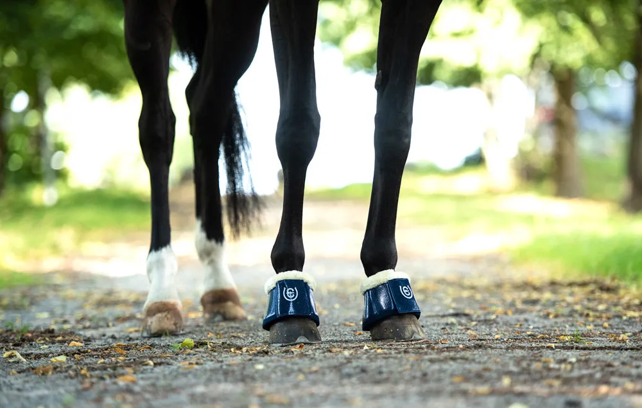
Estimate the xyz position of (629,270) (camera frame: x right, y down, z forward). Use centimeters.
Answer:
(237, 51, 1215)

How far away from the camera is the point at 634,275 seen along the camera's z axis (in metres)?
12.0

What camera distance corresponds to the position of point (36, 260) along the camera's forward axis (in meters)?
19.1

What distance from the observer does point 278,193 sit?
11.2 metres

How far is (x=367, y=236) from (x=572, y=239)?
11.1 metres

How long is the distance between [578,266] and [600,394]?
400 inches

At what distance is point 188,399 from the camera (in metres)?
4.08

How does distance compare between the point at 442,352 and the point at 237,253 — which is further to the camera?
the point at 237,253

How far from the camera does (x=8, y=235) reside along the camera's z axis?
74.5 ft

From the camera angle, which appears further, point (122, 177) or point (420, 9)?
point (122, 177)

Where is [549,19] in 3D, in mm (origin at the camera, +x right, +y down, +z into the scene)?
(4058, -3276, 28141)

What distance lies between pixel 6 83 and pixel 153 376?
105ft

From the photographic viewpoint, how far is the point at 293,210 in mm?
6281

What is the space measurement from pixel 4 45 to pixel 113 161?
37.7 m

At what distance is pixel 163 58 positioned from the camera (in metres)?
8.16

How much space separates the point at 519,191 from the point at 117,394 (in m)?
42.4

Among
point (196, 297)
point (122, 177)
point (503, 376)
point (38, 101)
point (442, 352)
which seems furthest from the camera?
point (122, 177)

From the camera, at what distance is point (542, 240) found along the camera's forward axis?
18.1 metres

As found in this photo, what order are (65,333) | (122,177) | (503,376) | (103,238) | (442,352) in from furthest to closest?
(122,177) > (103,238) > (65,333) > (442,352) > (503,376)

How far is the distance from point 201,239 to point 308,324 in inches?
114

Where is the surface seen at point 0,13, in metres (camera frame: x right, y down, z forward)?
(-5.70, -3.39, 28.14)

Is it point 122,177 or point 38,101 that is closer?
point 38,101

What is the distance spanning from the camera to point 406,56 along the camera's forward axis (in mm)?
6160
